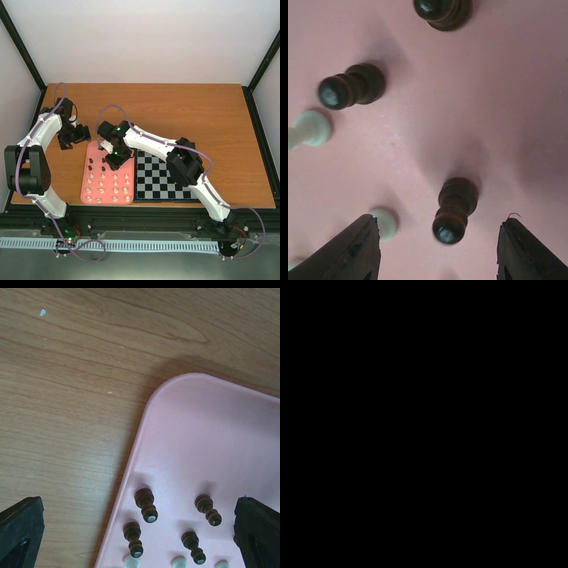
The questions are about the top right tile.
Give the distance from the end effector fingertips to the flat pink plastic tray at (567,67). [cm] A rough figure will do. Roughly 7 cm.
